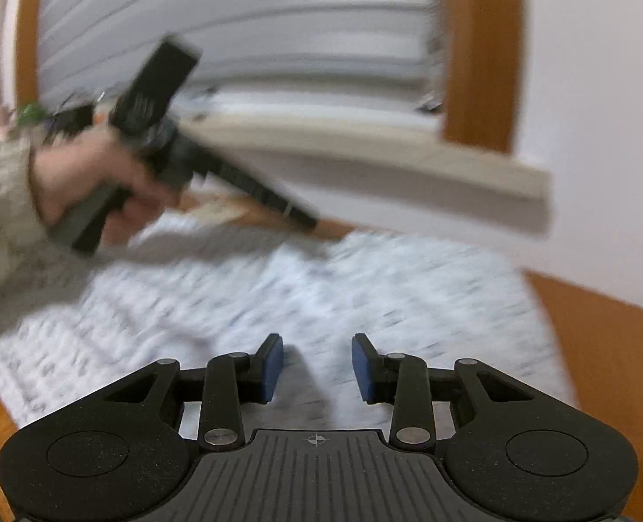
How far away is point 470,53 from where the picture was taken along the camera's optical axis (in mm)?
234

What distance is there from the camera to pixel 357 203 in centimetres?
36.8

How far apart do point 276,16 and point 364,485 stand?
49.5 centimetres

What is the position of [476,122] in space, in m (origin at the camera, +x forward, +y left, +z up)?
(0.262, -0.143, 0.130)

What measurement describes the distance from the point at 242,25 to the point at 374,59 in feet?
0.678

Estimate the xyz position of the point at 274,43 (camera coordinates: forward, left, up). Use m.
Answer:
(0.384, 0.065, 0.305)

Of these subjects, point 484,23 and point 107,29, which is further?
point 107,29

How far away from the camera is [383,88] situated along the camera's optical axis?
36.2cm

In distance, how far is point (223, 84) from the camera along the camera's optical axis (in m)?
0.454

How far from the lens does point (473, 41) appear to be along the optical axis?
0.226 metres

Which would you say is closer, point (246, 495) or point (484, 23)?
point (246, 495)

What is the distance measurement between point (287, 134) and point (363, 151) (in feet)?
0.282

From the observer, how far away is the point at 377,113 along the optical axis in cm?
38.4

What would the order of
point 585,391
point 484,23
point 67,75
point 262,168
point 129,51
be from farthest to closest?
point 67,75 > point 129,51 > point 262,168 > point 484,23 > point 585,391

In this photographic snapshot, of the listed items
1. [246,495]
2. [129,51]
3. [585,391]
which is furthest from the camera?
[129,51]

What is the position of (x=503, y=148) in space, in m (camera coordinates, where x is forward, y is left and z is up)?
(0.261, -0.170, 0.106)

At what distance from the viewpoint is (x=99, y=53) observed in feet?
1.686

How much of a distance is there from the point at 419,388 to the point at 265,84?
1.544 feet

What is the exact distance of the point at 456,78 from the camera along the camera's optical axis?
25.1 cm

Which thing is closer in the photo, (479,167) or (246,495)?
(246,495)

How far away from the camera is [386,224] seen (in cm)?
36.1

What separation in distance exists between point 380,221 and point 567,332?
23.4 centimetres

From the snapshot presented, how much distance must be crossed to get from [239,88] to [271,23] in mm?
120
